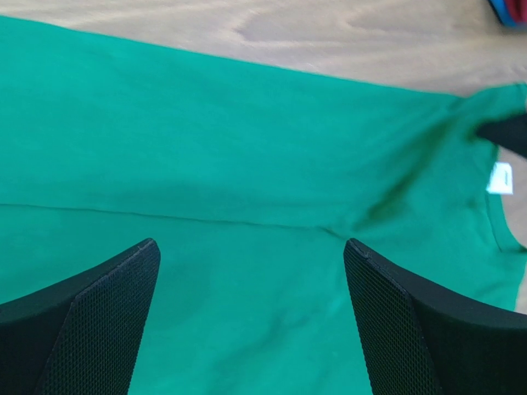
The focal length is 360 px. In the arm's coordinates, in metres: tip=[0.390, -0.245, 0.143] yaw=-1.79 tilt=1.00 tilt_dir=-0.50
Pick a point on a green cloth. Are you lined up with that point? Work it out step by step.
Green cloth: at (100, 141)
Going straight down, the gripper lands at: (192, 239)
Gap right in the image ≈ -0.063 m
Gap up in the image ≈ 0.066 m
Image right, in the arm's axes = (cos(yaw), sin(yaw)) = (cos(-1.79), sin(-1.79)) = (-0.217, -0.976)
Image up, in the arm's axes = (-sin(yaw), cos(yaw)) = (0.976, -0.217)
Move = gap right × image right + gap up × image up = -0.063 × (-0.217, -0.976) + 0.066 × (0.976, -0.217) = (0.078, 0.047) m
Target = tip + move = (0.390, -0.245) + (0.078, 0.047) = (0.468, -0.198) m
Distance to move = √(0.078² + 0.047²) = 0.091 m
Lined up (within 0.02 m)? 0.091 ≥ 0.02, so no
